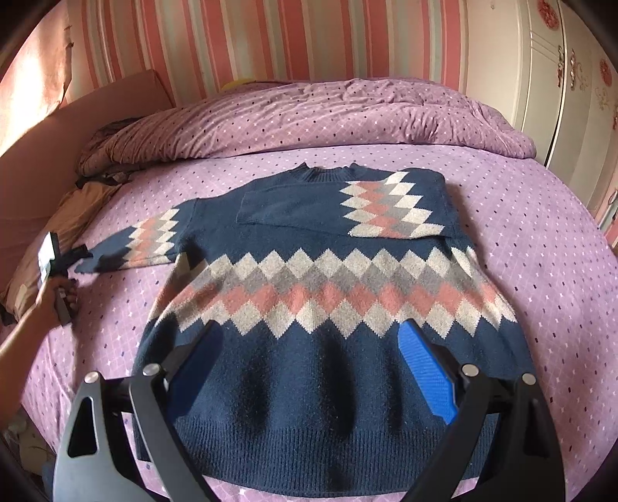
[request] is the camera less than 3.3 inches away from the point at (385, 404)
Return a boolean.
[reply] False
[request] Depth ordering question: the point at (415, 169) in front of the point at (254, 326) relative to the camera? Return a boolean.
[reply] False
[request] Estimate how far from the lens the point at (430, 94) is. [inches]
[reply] 28 inches.
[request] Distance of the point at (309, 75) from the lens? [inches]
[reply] 49 inches.
